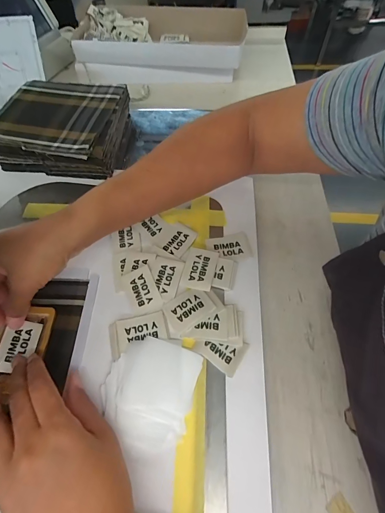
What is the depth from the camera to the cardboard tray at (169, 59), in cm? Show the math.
Edges: (71, 44), (243, 44)
Real size across the line of sight ≈ 34.1 cm
Apparent size = 243 - 71 = 172 px
Focal length ≈ 290 px
Depth = focal length * real size / apparent size = 290 * 34.1 / 172 = 57.5 cm
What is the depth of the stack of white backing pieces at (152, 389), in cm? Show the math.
Edges: (163, 340), (132, 454)
Real size across the line of sight ≈ 10.8 cm
Apparent size = sqrt((163 - 132)^2 + (454 - 340)^2) = 118 px
Depth = focal length * real size / apparent size = 290 * 10.8 / 118 = 26.5 cm
